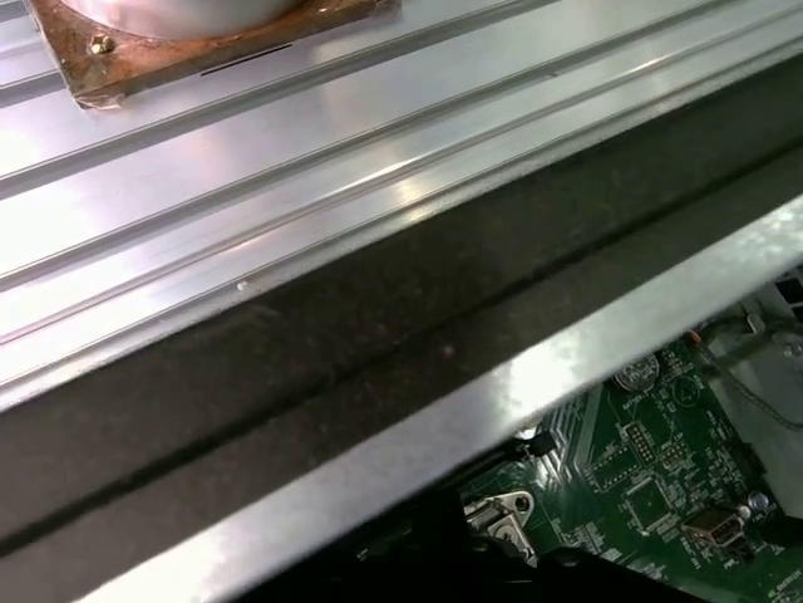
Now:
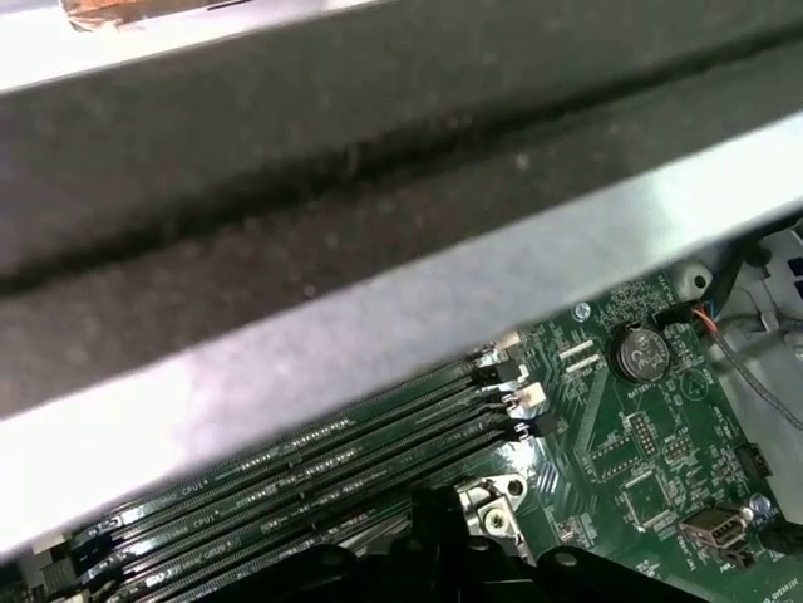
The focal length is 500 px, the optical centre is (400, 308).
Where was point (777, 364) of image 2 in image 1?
[766, 364]
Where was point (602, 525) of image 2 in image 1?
[608, 532]
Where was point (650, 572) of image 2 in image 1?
[657, 574]
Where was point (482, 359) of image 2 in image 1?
hidden
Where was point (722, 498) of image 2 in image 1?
[721, 497]
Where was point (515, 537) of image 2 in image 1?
[525, 551]
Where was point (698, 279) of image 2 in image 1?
hidden
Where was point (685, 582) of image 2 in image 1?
[692, 581]
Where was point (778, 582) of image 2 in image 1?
[781, 574]
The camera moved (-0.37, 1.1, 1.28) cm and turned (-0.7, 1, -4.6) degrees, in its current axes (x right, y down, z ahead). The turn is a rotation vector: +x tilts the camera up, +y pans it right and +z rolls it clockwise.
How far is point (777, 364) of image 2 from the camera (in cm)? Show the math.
Match in image 1: (766, 364)
Lens distortion: small
Corrected for the turn = (766, 364) rotated by (0.7, -1, 4.6) degrees = (747, 386)
Disparity in x = 747 - 777 = -30 px
Pixels from centre = 747 - 400 = 347 px
Depth = (focal length × move right - pixels from centre × move ahead) / disparity = (500 × (-0.37) - 347 × 1.28) / (-30) = (-185 - 444.16) / (-30) = -629.16 / (-30) = 21.0 cm
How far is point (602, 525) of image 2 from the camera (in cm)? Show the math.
Match in image 1: (608, 532)
Lens distortion: small
Corrected for the turn = (608, 532) rotated by (0.7, -1, 4.6) degrees = (579, 539)
Disparity in x = 579 - 602 = -23 px
Pixels from centre = 579 - 400 = 179 px
Depth = (focal length × move right - pixels from centre × move ahead) / disparity = (500 × (-0.37) - 179 × 1.28) / (-23) = (-185 - 229.12) / (-23) = -414.12 / (-23) = 18.0 cm
